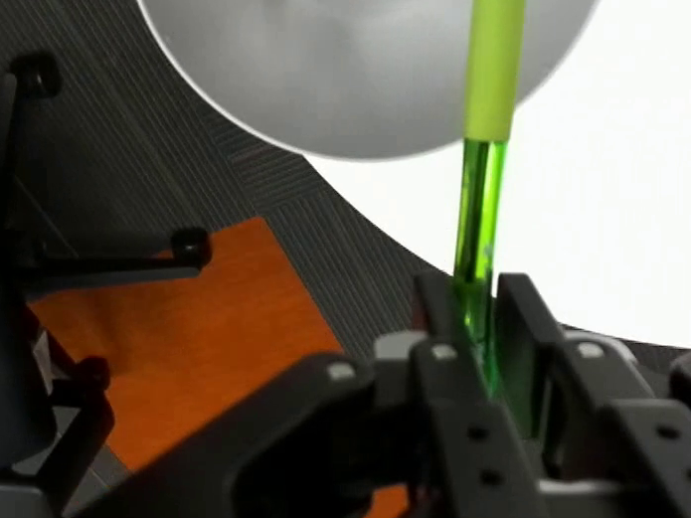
(1) Which sits in front relative to the camera, point (291,171) or the green pen at pixel (494,60)?
Options: the green pen at pixel (494,60) | point (291,171)
Solution: the green pen at pixel (494,60)
(2) Which sits in front relative to the camera, point (131,193) or point (229,416)?
Options: point (131,193) | point (229,416)
Solution: point (229,416)
(3) Which sits in front relative to the camera, point (98,90) or point (285,37)?
Options: point (98,90) | point (285,37)
Solution: point (285,37)
(4) Which sits in front relative to the camera, point (520,363) or point (388,47)?
Options: point (520,363) | point (388,47)
Solution: point (520,363)
